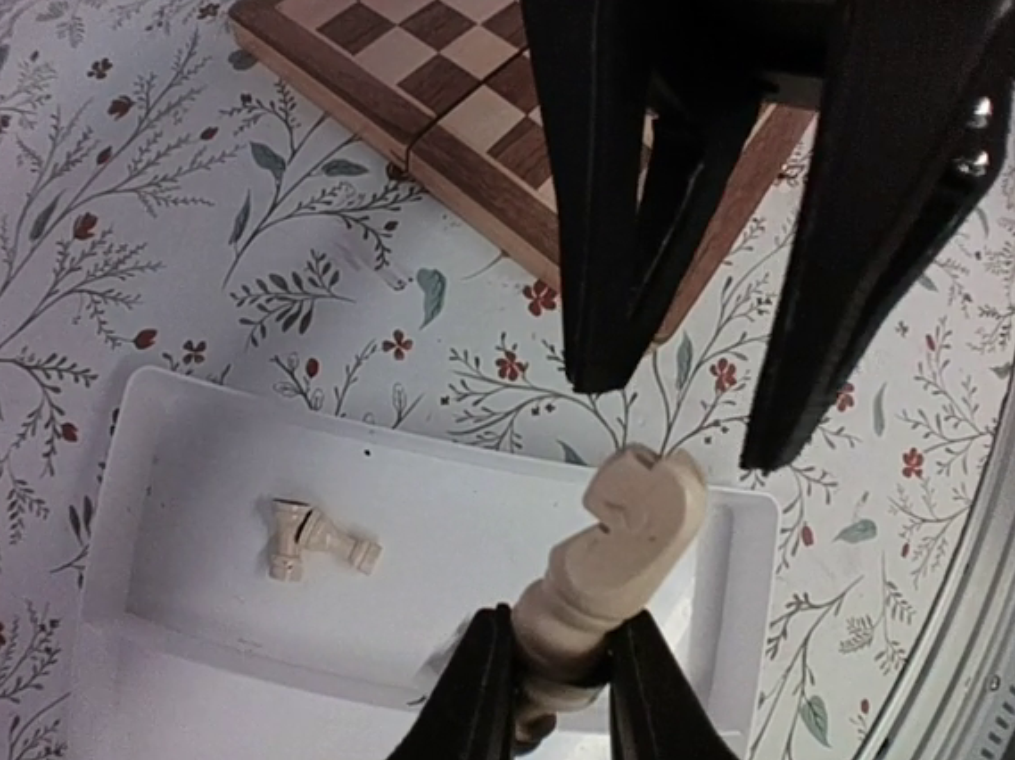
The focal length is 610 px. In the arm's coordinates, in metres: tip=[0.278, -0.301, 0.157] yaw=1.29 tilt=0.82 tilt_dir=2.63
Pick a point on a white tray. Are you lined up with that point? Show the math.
White tray: at (206, 659)
Going straight down, the gripper lands at: (562, 632)
Offset right in the picture ≈ -0.103 m
Offset up in the picture ≈ -0.039 m
Picture right, in the arm's axes = (cos(yaw), sin(yaw)) = (cos(1.29), sin(1.29)) = (0.277, 0.961)
Picture up, in the arm's axes = (-sin(yaw), cos(yaw)) = (-0.961, 0.277)
Move = offset right × picture right + offset up × picture up = -0.103 × (0.277, 0.961) + (-0.039) × (-0.961, 0.277) = (0.009, -0.110) m
Target = tip + move = (0.278, -0.301) + (0.009, -0.110) = (0.287, -0.411) m
Distance to move = √(0.009² + (-0.110)²) = 0.110 m
Lined up (within 0.02 m)? 0.110 ≥ 0.02, so no
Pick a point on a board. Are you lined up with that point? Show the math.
Board: at (393, 25)
Going straight down, the gripper lands at: (562, 632)
Offset right in the picture ≈ -0.059 m
Offset up in the picture ≈ 0.258 m
Picture right, in the arm's axes = (cos(yaw), sin(yaw)) = (cos(1.29), sin(1.29)) = (0.277, 0.961)
Picture up, in the arm's axes = (-sin(yaw), cos(yaw)) = (-0.961, 0.277)
Move = offset right × picture right + offset up × picture up = -0.059 × (0.277, 0.961) + 0.258 × (-0.961, 0.277) = (-0.264, 0.015) m
Target = tip + move = (0.278, -0.301) + (-0.264, 0.015) = (0.014, -0.286) m
Distance to move = √((-0.264)² + 0.015²) = 0.264 m
Lined up (within 0.02 m)? 0.264 ≥ 0.02, so no
